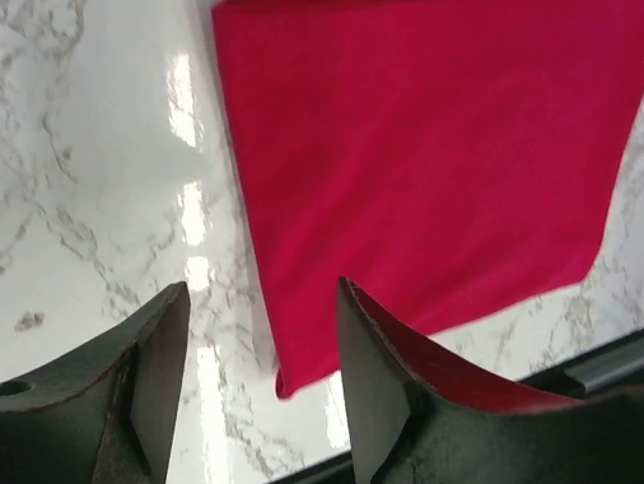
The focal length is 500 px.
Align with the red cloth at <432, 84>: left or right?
The side of the gripper that the red cloth at <432, 84> is on is the right.

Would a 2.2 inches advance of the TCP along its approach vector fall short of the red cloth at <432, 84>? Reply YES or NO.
YES

